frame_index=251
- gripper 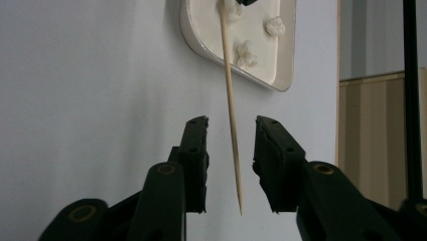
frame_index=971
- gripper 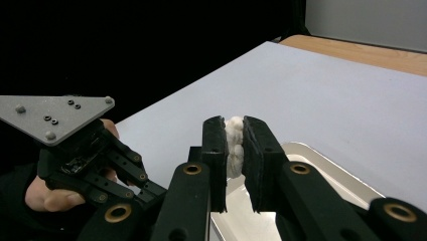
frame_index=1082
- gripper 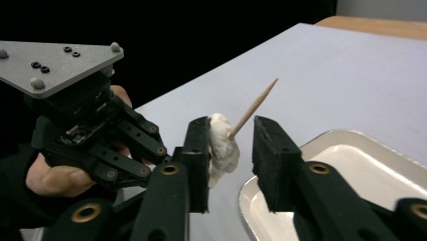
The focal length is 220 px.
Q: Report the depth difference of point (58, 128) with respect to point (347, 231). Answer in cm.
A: 12.0 cm.
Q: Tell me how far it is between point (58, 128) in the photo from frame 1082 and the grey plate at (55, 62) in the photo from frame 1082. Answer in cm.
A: 5.6 cm.
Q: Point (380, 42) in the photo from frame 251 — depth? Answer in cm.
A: 118.1 cm.
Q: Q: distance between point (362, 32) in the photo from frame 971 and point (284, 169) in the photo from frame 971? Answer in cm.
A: 154.0 cm.
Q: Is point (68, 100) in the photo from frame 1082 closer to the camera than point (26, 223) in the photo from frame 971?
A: Yes.
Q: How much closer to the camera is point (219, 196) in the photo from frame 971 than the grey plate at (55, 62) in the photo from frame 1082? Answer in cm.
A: 5.3 cm.
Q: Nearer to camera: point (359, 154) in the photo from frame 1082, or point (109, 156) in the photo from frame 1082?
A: Point (109, 156) in the photo from frame 1082.
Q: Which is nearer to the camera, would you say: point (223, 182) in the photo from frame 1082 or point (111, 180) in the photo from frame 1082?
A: Point (111, 180) in the photo from frame 1082.
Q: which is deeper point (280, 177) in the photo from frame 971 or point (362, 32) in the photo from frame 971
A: Point (362, 32) in the photo from frame 971.
